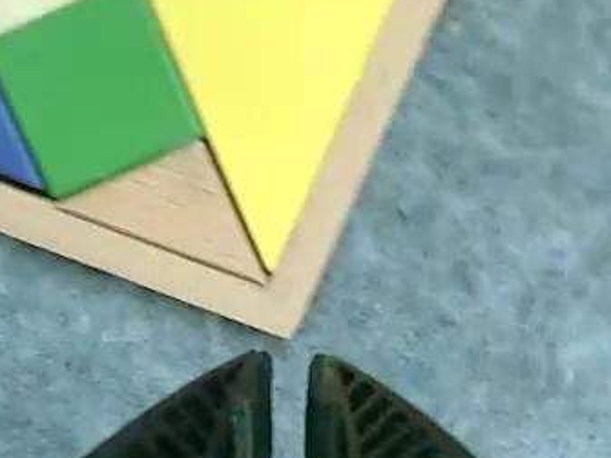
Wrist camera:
Q: How much jaw opening does the green square require?
1) 3.5 cm 2) 6.6 cm
A: 1)
